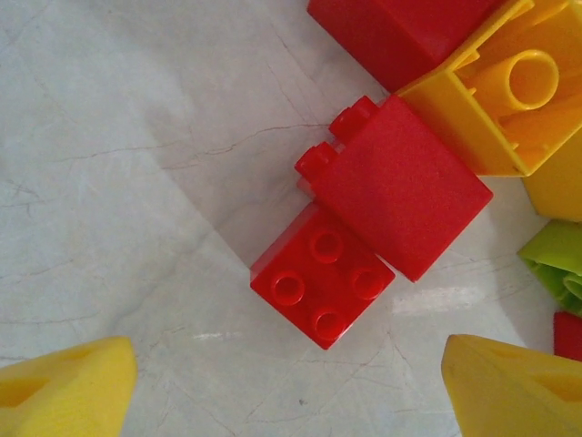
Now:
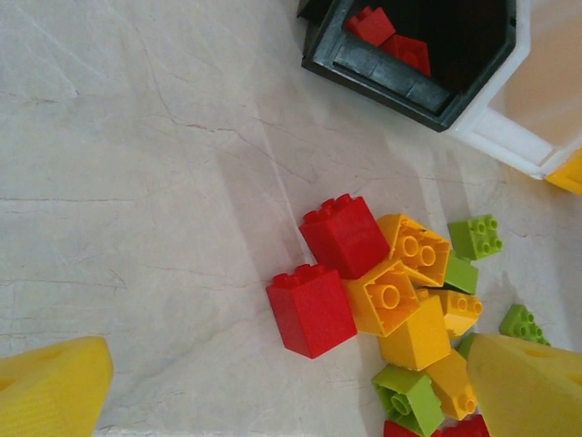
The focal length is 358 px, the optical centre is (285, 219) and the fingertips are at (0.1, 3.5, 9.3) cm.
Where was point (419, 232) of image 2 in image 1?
out of view
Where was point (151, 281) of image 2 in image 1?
[75, 182]
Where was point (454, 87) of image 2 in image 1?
out of view
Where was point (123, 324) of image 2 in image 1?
[60, 253]
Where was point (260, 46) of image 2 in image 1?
out of view
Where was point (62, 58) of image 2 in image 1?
out of view
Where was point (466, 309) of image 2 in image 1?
out of view
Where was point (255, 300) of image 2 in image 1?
[259, 167]
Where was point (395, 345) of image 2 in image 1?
[559, 183]
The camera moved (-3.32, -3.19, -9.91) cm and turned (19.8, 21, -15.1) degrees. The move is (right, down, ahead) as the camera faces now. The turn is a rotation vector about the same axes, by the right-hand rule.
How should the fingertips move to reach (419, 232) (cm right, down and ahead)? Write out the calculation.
In image 1: out of view, so can't triangulate
Depth ≈ 23.3 cm
Right of the camera = (x - centre x) · depth / focal length = (419 - 285) · 23.3 / 358 = 8.7 cm
Down from the camera = (y - centre y) · depth / focal length = (232 - 219) · 23.3 / 358 = 0.8 cm
Offset = (right, down, depth) - fingertips = (8.7, 0.8, 23.3) - (0.1, 3.5, 9.3) = (8.6, -2.7, 14.0) cm
Between the fingers? no
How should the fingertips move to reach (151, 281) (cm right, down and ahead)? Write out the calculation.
In image 1: (75, 182)
Lens distortion: small
Without the rotation = (75, 182) rotated by (-19.8, -21, 15.1) degrees = (-152, 221)
Parallax in x = -152 - 151 = -303 px
Pixels from centre = -152 - 285 = -437 px
Depth = (focal length · move right - pixels from centre · move ahead) / parallax = (358 · (-3.32) - (-437) · (-9.91)) / (-303) = (-1188.56 - 4330.67) / (-303) = -5519.23 / (-303) = 18.2 cm
Right of the camera = (x - centre x) · depth / focal length = (151 - 285) · 18.2 / 358 = -6.8 cm
Down from the camera = (y - centre y) · depth / focal length = (281 - 219) · 18.2 / 358 = 3.2 cm
Offset = (right, down, depth) - fingertips = (-6.8, 3.2, 18.2) - (0.1, 3.5, 9.3) = (-6.9, -0.3, 8.9) cm
Between the fingers? no
